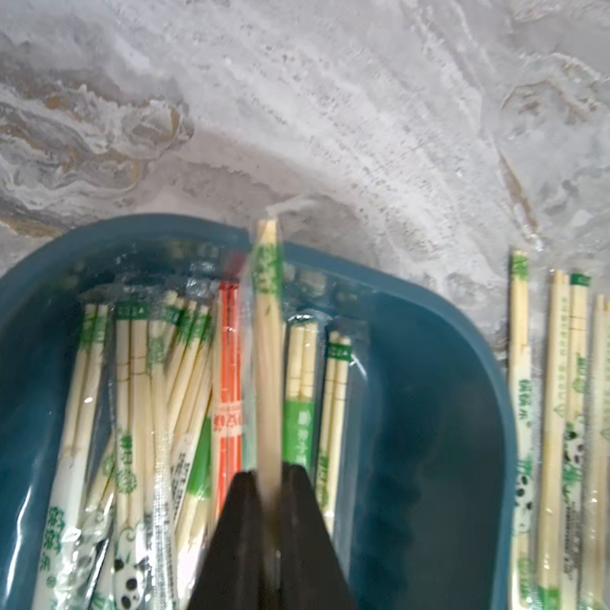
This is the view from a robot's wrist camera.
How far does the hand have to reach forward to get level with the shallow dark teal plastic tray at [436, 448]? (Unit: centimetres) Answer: The approach depth from the fingertips to the shallow dark teal plastic tray at [436, 448] is about 4.5 centimetres.
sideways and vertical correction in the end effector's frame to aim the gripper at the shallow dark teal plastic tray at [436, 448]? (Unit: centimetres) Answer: To center the shallow dark teal plastic tray at [436, 448] on the tool axis, the gripper moves 6.3 centimetres to the right and 4.4 centimetres down.
